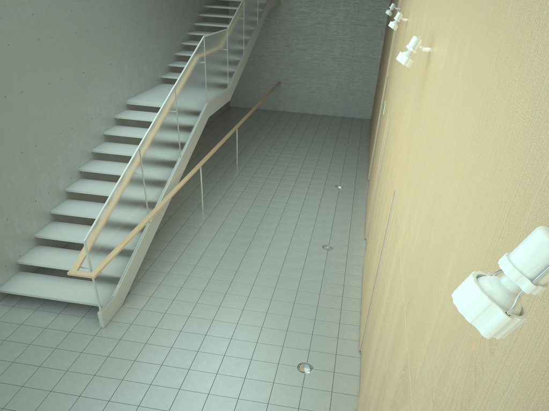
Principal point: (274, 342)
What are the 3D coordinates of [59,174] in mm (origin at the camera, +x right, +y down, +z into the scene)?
(-3223, -2511, 6819)

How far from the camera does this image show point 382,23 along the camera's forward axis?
13.2m

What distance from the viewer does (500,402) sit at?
1070 millimetres

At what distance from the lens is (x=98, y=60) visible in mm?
7402

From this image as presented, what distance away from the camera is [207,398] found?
4.80 metres

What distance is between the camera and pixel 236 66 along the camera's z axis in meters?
9.82

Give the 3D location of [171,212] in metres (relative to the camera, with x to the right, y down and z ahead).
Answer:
(-1.90, -2.40, 8.43)

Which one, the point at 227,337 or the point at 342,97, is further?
the point at 342,97

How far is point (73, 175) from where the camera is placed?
23.5ft

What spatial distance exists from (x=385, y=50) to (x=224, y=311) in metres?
9.24

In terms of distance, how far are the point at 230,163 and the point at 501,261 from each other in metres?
10.9

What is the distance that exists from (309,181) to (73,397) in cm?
728

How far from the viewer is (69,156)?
7015 mm

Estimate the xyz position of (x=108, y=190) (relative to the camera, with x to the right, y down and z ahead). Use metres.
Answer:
(-2.57, -2.33, 7.02)

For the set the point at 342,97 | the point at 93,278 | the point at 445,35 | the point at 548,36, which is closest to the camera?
the point at 548,36

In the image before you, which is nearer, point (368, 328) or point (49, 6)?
point (368, 328)

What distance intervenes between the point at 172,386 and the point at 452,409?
386cm

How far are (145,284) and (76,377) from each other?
1944mm

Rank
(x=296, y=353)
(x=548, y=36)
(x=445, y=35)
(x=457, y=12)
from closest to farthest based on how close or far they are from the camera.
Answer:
1. (x=548, y=36)
2. (x=457, y=12)
3. (x=445, y=35)
4. (x=296, y=353)

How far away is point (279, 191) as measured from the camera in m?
9.49

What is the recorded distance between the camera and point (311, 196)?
934 cm

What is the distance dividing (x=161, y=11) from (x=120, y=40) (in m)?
2.07
